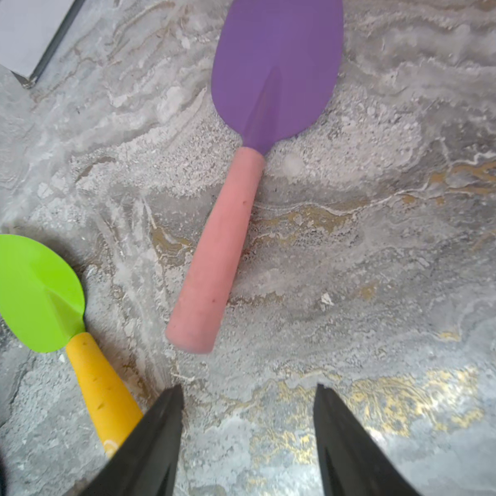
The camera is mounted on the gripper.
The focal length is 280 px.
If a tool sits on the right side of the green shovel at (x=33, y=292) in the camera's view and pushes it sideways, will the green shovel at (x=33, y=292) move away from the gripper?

yes

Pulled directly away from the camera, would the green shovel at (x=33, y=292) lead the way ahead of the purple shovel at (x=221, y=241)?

yes

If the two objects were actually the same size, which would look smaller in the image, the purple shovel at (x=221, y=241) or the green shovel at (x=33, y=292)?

the green shovel

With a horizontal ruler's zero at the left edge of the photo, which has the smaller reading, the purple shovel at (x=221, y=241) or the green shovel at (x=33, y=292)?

the green shovel

